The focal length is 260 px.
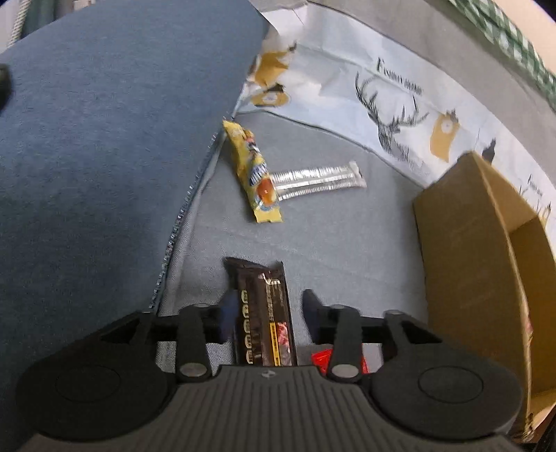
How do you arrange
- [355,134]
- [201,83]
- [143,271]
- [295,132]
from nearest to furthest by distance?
[143,271] < [201,83] < [295,132] < [355,134]

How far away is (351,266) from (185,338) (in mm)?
214

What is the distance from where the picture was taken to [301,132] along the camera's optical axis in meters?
0.335

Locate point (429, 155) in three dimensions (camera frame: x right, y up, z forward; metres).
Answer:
(0.332, 0.163, 0.450)

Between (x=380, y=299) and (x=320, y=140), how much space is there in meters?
0.220

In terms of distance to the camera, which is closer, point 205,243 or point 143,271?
point 143,271

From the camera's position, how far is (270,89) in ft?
1.241

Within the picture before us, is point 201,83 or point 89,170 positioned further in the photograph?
point 201,83

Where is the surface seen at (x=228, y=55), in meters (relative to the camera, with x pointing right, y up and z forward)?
(-0.038, 0.163, 0.193)

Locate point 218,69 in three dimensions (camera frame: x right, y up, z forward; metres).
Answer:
(-0.042, 0.132, 0.175)

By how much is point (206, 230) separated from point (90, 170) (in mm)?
160

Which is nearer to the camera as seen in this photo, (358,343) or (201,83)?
(358,343)

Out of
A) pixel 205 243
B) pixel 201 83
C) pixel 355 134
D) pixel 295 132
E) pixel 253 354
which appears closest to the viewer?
pixel 201 83

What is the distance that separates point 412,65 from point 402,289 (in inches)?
17.07

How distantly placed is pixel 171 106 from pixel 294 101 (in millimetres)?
292

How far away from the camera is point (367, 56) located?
0.372m

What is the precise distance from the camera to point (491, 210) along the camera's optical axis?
0.667 ft

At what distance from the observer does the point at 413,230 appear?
0.320 meters

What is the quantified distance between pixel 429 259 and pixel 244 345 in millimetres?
254

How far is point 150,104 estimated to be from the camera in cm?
10.6

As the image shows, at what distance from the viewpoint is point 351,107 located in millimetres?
430

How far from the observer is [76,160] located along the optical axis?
71 millimetres

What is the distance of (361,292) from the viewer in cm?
24.7
